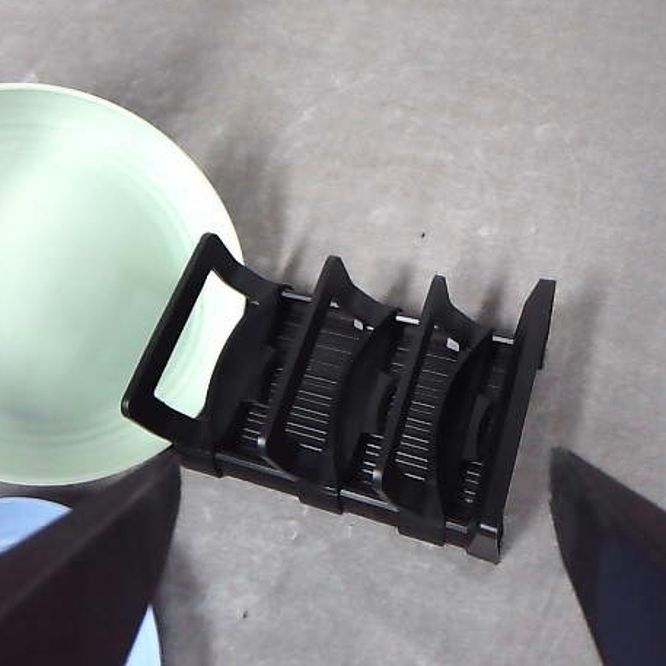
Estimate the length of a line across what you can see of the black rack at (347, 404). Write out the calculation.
True size ≈ 17.8 cm
Edges: (152, 337), (523, 421)
Size in the image = √((523 - 152)² + (421 - 337)²) = 380 px
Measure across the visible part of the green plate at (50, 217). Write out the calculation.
True size ≈ 19.4 cm
Edges: (61, 483), (65, 89)
Size in the image = √((65 - 61)² + (483 - 89)²) = 394 px
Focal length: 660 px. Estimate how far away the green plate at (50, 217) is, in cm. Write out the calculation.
Depth = focal length × true size / size in the image = 660 × 19.4 / 394 = 32.5 cm
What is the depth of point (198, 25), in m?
0.537
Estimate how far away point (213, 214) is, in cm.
38.3
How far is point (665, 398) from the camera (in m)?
0.343
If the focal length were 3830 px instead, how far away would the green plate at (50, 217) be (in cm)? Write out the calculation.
Depth = focal length × true size / size in the image = 3830 × 19.4 / 394 = 188.6 cm
